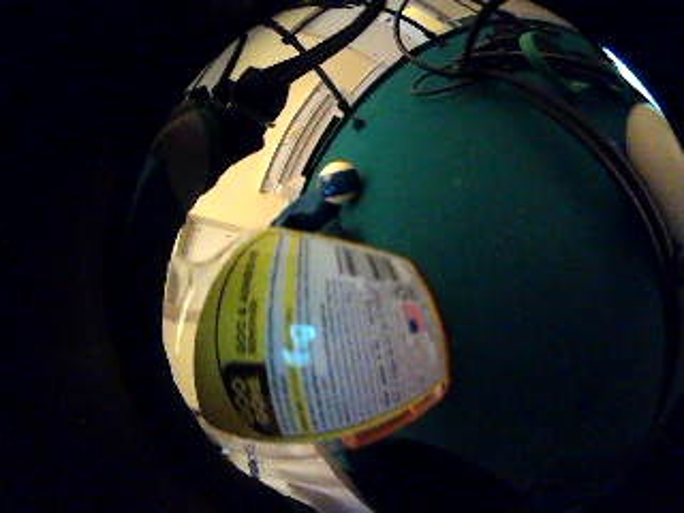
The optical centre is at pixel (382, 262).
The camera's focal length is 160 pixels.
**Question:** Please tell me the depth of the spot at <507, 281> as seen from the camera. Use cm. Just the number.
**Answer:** 6

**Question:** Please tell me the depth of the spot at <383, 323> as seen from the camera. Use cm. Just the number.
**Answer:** 6

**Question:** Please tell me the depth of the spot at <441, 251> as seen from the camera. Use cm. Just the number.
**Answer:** 10

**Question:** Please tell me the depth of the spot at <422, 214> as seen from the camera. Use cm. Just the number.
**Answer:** 12

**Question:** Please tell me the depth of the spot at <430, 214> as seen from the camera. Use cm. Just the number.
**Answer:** 11

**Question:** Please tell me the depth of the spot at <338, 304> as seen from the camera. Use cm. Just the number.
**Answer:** 6

